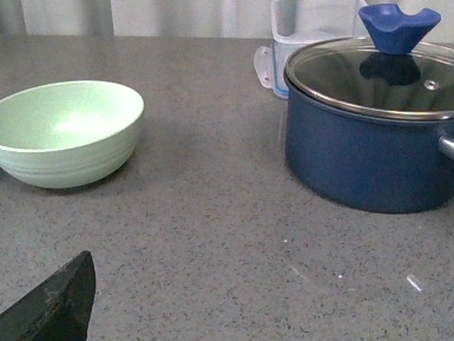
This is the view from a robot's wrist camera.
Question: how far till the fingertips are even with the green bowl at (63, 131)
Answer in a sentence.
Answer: The forward distance from the fingertips along the tool axis to the green bowl is 33.2 centimeters.

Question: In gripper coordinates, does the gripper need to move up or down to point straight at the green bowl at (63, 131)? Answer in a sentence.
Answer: For pointing at the green bowl at (63, 131), the required vertical shift in the gripper's frame is down.

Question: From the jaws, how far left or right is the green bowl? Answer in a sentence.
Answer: Compared with the fingertips, the green bowl sits off to the side by 18.0 centimeters left.

